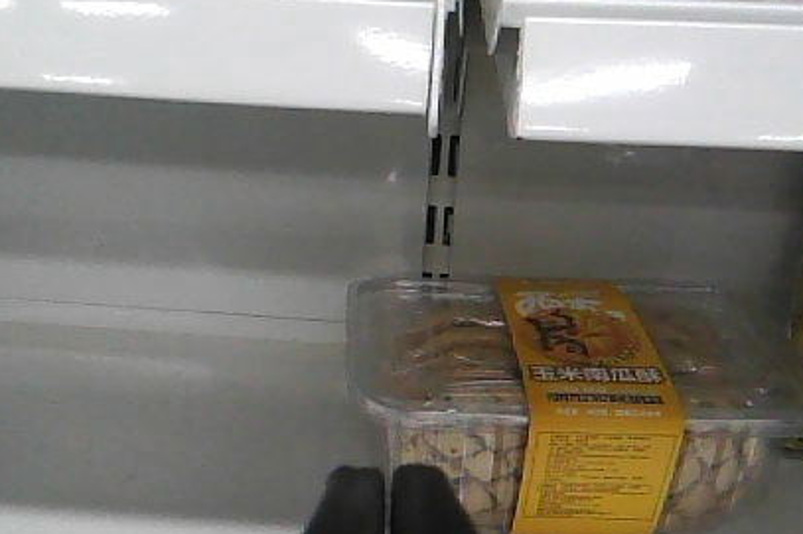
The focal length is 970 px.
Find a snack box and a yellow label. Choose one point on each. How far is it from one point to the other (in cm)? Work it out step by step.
Snack box: at (433, 365), depth ≈ 49.8 cm
Yellow label: at (608, 414), depth ≈ 45.4 cm
Difference in the image plane ≈ 8.2 cm
Depth difference = 49.8 − 45.4 = 4.4 cm
Straight-line distance = √(difference in the image plane² + depth difference²) = √(8.2² + 4.4²) = 9.3 cm
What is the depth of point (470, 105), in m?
0.613
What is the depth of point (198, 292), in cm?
69.1
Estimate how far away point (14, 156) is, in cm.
65.8
